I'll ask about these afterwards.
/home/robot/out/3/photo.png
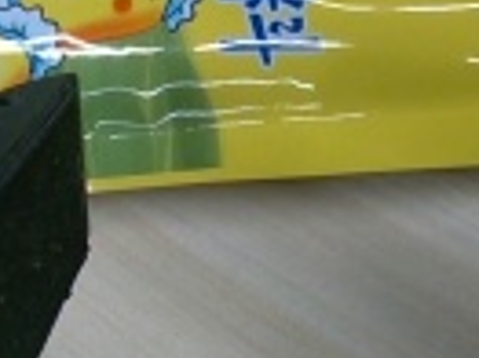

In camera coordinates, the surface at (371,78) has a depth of 15.3 cm.
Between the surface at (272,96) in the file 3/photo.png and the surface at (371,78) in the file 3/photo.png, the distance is 2.0 cm.
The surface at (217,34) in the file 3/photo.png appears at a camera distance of 15.7 cm.
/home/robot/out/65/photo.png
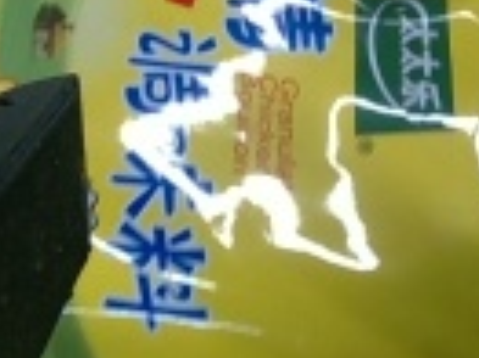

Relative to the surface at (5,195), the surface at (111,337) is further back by 8.0 cm.
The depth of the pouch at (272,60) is 15.7 cm.
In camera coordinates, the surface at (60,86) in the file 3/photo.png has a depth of 9.4 cm.
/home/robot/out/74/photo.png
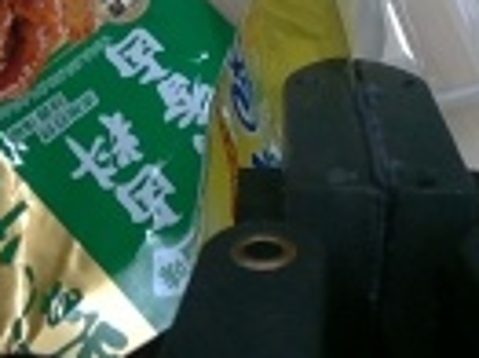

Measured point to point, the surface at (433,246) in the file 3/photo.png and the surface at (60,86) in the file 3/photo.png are 8.7 cm apart.
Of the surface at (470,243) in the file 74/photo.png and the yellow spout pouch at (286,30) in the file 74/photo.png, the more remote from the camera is the yellow spout pouch at (286,30) in the file 74/photo.png.
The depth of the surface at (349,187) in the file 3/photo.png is 16.1 cm.
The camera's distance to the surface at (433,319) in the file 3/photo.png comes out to 15.1 cm.
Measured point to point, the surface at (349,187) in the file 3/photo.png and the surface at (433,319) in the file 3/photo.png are 3.0 cm apart.
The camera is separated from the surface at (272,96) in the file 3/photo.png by 15.6 cm.
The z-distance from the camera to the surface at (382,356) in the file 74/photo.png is 8.6 cm.
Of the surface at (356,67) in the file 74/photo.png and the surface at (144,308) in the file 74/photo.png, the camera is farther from the surface at (144,308) in the file 74/photo.png.
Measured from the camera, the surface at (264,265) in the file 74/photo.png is 7.4 cm away.
